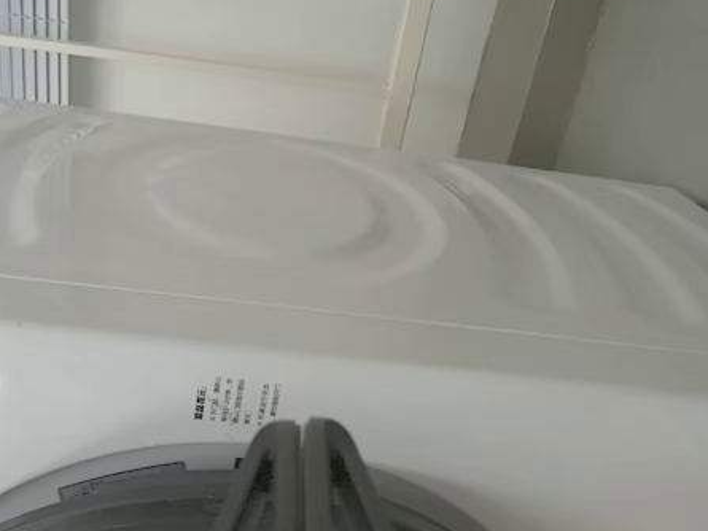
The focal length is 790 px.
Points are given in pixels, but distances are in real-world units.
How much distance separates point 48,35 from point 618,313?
1.112m

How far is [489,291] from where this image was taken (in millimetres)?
528

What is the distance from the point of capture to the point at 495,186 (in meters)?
0.793

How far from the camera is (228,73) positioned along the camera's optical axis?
1380mm

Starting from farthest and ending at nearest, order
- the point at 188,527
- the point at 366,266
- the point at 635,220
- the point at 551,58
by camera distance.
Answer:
the point at 551,58
the point at 635,220
the point at 366,266
the point at 188,527

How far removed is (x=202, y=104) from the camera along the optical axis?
1.381m

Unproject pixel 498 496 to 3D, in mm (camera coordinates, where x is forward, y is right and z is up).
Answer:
(460, 85, -137)

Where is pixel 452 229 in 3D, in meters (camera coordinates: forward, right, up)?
(0.639, 0.075, 0.027)

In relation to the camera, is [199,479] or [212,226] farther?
[212,226]

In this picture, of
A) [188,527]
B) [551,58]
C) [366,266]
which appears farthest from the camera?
[551,58]

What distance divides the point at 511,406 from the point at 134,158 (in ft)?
1.299

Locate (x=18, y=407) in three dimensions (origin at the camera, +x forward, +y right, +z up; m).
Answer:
(0.403, -0.183, -0.076)

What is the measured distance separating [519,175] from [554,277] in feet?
0.974

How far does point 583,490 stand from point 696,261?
0.273 meters

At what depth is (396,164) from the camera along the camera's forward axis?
79.9 cm

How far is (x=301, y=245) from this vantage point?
0.548 metres

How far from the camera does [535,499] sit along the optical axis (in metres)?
0.464

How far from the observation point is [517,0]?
1280 millimetres

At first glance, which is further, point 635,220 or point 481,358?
point 635,220

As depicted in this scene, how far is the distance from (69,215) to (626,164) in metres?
0.724

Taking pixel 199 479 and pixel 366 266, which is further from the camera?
pixel 366 266

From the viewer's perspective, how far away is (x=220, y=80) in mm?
1384

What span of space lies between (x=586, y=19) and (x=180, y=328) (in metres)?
0.923
